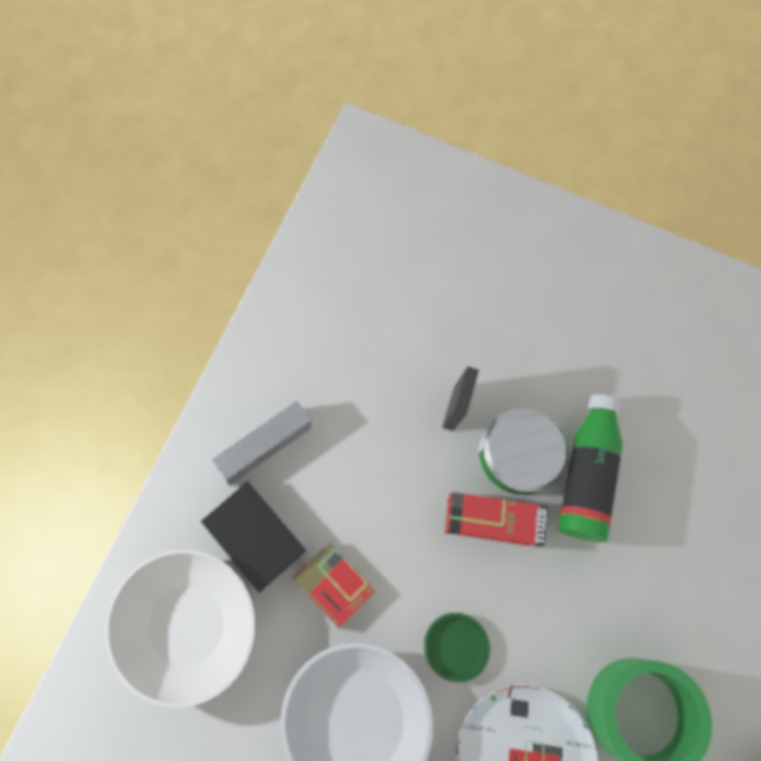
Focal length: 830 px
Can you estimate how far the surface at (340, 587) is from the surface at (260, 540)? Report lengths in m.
0.09
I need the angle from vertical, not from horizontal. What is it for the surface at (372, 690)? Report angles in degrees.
90
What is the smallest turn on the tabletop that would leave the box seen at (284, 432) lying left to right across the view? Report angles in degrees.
37
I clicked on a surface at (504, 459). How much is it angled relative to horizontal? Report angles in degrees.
1
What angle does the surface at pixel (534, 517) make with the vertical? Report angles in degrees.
90
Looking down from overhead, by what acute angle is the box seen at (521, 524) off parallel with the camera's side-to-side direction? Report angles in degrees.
7
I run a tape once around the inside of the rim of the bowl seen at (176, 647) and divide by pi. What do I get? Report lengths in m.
0.13
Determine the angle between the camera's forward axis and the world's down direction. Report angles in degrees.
16
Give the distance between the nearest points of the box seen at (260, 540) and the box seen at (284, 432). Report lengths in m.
0.01
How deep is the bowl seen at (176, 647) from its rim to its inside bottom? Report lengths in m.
0.04
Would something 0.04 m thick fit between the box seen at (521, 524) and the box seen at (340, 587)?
yep
